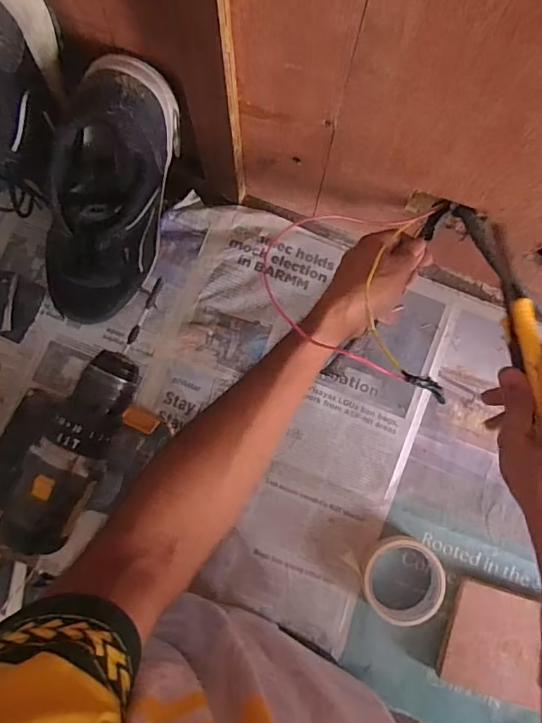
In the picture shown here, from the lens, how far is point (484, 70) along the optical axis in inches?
11.72

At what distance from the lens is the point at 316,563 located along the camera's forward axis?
550 millimetres

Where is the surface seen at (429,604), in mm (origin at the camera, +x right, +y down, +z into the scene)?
(178, 272, 531)

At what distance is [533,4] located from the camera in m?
0.249

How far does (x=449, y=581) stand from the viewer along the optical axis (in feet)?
1.808

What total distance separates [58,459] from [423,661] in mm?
466

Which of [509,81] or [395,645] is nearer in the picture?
[509,81]

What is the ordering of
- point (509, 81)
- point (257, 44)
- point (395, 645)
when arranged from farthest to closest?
point (395, 645)
point (257, 44)
point (509, 81)

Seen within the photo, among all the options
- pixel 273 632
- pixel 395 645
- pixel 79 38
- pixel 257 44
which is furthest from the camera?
pixel 395 645

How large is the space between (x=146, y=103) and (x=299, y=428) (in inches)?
14.63

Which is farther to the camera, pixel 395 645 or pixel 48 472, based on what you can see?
pixel 395 645

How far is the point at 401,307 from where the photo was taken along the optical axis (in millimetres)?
588

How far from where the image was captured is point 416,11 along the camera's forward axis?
0.279 m

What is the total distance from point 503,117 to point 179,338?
399 millimetres

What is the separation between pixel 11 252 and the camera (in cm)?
57.6

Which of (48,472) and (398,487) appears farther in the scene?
(398,487)

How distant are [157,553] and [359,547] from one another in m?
0.315

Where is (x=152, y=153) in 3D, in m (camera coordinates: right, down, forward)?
(-0.101, -0.178, 0.402)

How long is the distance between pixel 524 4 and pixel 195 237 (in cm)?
41.2

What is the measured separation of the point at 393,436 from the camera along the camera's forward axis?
0.570 metres

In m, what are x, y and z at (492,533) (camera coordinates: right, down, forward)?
(0.264, 0.204, 0.563)

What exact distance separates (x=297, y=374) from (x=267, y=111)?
239 millimetres

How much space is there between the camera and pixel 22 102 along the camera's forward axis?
0.385 meters
